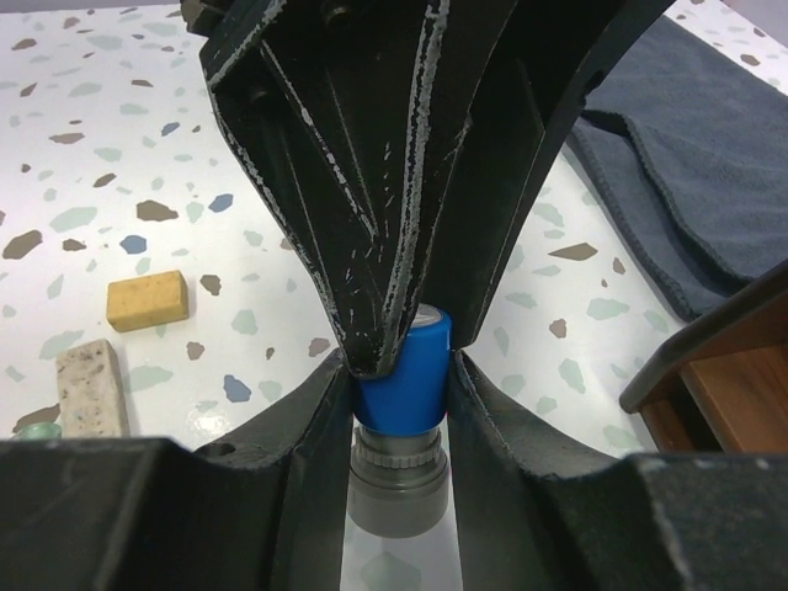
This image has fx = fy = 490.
the dirty white eraser located at (89, 374) from gripper fingertips - 13.6 cm.
the wooden organiser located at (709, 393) from gripper fingertips - 10.6 cm.
